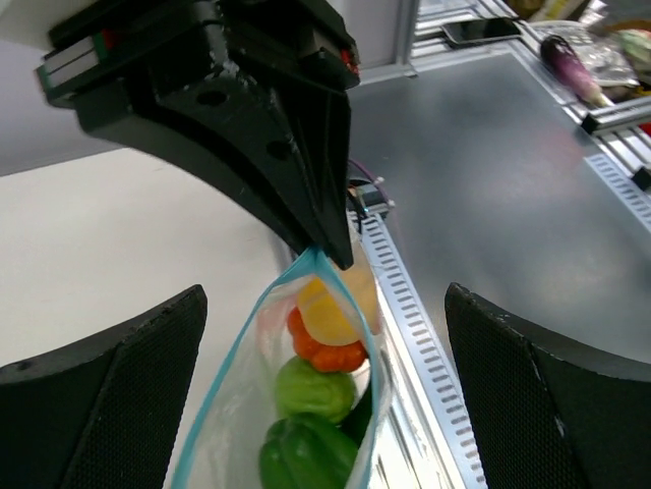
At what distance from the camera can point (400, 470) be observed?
0.394 metres

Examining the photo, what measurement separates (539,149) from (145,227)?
0.611m

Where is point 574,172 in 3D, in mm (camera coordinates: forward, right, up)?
(598, 372, 114)

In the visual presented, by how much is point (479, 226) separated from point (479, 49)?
43.5 cm

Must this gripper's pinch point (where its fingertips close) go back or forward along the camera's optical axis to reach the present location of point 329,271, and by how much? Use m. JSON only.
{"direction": "forward", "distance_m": 0.051}

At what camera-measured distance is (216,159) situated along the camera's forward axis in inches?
5.50

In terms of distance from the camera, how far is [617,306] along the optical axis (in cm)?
48.1

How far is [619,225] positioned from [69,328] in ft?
2.406

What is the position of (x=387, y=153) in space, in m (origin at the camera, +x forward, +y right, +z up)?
(0.628, 0.091, 0.149)

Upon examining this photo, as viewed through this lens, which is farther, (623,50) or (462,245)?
(623,50)

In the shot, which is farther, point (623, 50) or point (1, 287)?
point (623, 50)

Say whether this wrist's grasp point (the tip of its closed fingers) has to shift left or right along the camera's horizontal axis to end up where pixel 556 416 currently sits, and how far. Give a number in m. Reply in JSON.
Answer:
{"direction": "right", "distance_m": 0.047}

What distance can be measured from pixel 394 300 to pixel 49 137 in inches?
24.29

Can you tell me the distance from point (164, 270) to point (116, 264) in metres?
0.068

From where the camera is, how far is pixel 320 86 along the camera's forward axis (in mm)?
160

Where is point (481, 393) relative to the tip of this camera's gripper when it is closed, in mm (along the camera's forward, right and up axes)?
(-33, 47, -25)

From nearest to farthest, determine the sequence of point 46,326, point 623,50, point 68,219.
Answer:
point 46,326 < point 68,219 < point 623,50

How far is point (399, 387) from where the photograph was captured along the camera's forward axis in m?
0.436

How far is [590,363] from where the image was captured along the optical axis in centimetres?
7.7

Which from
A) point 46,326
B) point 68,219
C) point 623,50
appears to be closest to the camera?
point 46,326

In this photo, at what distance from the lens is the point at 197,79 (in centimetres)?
10.3

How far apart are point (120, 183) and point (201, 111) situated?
57.1 cm

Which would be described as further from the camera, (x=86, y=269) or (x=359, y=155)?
(x=359, y=155)

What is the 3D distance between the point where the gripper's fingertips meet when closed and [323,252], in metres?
0.047

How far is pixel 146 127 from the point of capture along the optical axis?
0.121 metres

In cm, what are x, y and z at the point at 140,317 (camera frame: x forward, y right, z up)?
(11.4, -5.4, -2.0)

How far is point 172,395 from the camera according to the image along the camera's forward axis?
0.119 metres
